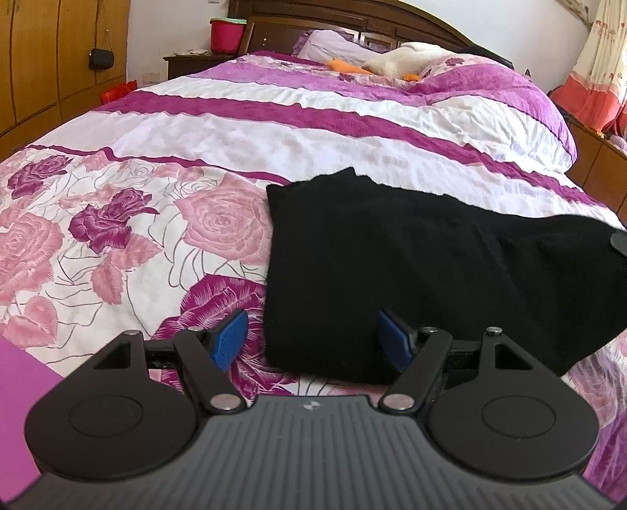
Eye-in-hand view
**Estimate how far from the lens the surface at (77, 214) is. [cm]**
About 22.1 cm

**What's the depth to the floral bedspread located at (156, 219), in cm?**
About 22.7 cm

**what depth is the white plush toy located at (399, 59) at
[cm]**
About 126.8 cm

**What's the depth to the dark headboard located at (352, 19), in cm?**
About 154.9 cm

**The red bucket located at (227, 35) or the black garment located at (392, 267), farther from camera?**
The red bucket

